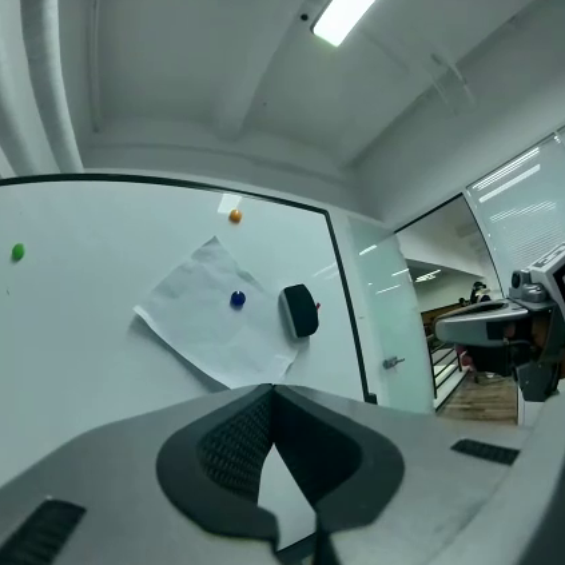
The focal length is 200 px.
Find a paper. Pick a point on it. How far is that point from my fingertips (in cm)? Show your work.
Where the fingertips would meet: at (288, 380), depth ≈ 11.0 cm
Paper: at (201, 319), depth ≈ 35.9 cm
Ahead = object depth - fingertip depth = 35.9 - 11.0 = 24.9 cm
Right of the fingertips ≈ -14.5 cm
Down from the fingertips ≈ 0.6 cm
Straight-line distance = √(ahead² + right² + down²) = √(24.9² + (-14.5)² + 0.6²) = 28.8 cm
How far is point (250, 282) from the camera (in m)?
0.429
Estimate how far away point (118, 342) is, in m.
0.281
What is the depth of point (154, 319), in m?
0.320
